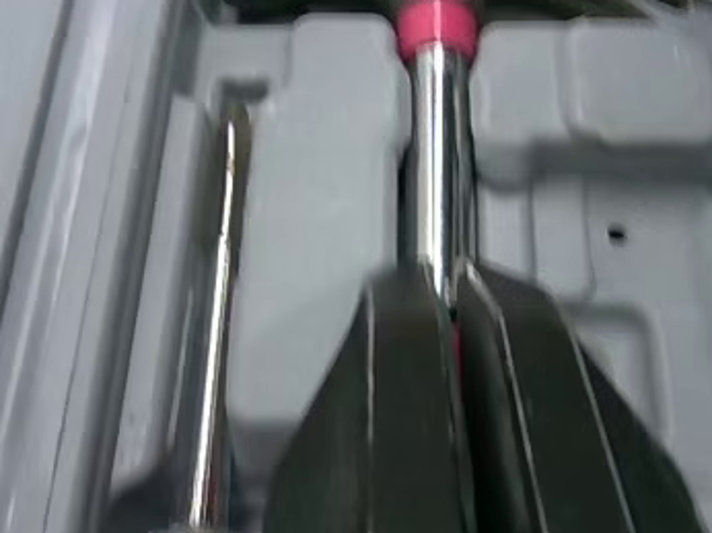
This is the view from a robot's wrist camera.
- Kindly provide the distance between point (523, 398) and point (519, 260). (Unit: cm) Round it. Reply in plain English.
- Estimated: 5 centimetres.
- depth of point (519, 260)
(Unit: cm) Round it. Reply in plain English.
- It's roughly 11 centimetres from the lens.
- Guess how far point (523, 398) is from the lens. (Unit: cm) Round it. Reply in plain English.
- 6 centimetres or so.
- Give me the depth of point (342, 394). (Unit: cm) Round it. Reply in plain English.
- Point (342, 394) sits about 7 centimetres away.
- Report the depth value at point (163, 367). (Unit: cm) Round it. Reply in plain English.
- About 10 centimetres from the camera.
